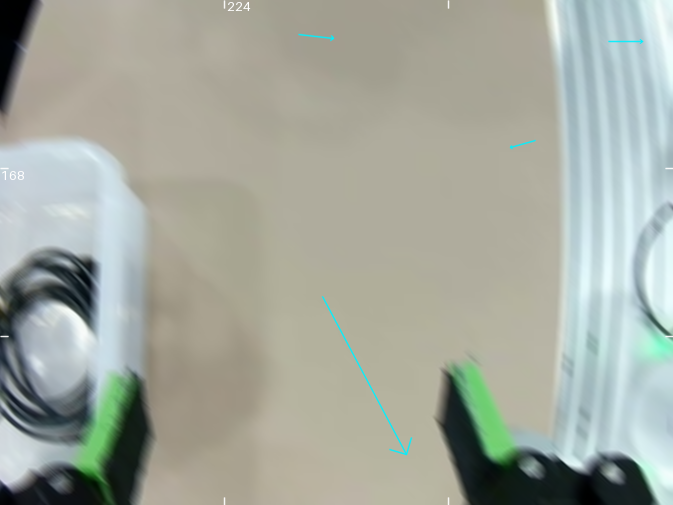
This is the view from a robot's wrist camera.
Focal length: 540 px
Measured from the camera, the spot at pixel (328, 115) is 49 centimetres away.
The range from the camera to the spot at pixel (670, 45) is 62 centimetres.
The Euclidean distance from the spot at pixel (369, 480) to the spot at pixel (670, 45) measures 69 centimetres.
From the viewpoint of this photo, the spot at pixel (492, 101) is 48 centimetres away.
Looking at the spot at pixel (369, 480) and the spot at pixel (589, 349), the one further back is the spot at pixel (589, 349).
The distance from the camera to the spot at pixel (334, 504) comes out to 43 centimetres.
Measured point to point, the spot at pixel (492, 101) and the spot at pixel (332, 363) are 28 centimetres apart.
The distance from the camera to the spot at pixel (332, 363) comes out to 45 centimetres.
